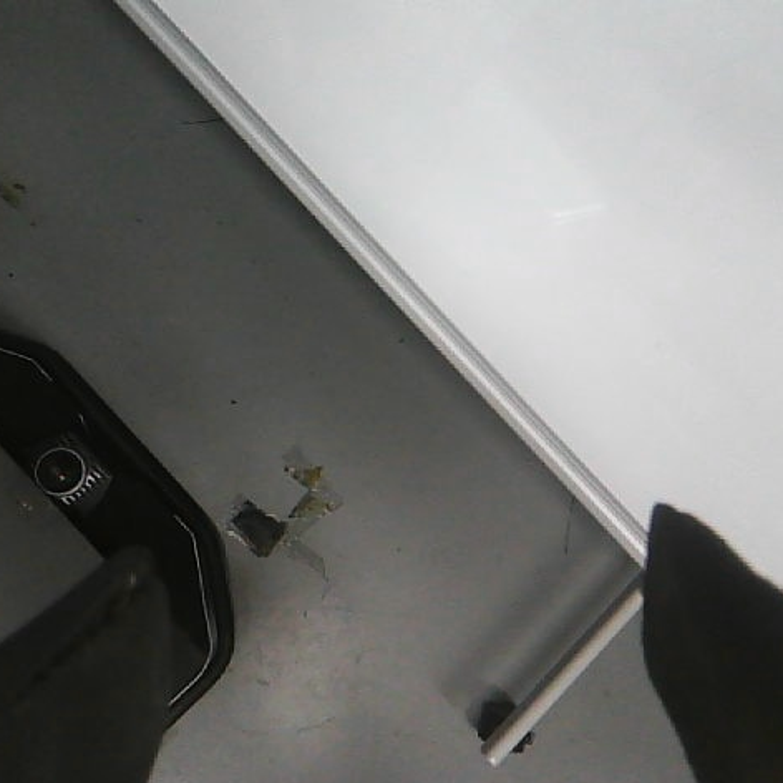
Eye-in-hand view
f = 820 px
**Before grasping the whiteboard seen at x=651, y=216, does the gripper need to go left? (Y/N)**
N

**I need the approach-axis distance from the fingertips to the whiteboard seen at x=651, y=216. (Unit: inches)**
8.8in

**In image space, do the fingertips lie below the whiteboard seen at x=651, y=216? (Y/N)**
Y

